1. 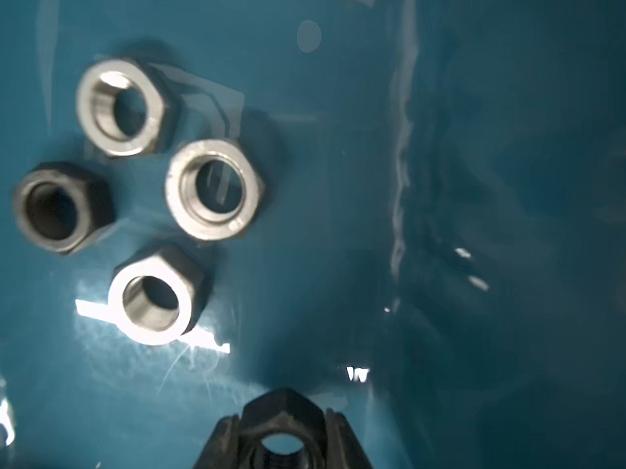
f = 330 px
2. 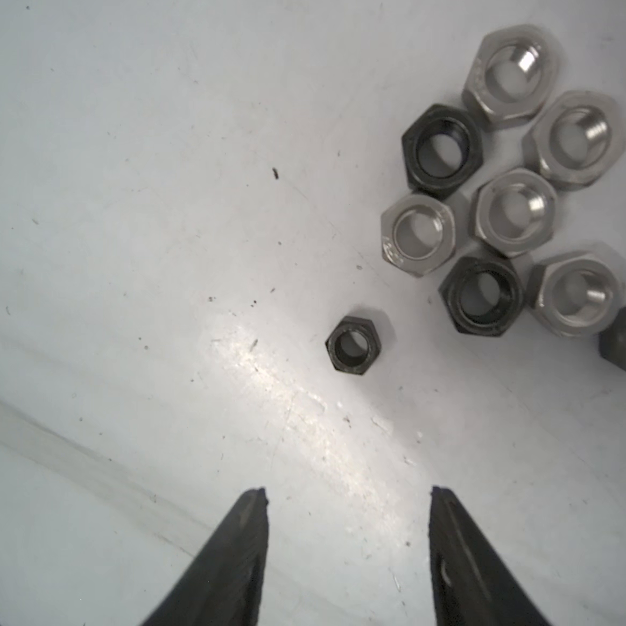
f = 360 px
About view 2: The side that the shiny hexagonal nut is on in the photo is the right.
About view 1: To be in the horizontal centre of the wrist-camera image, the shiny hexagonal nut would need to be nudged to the right.
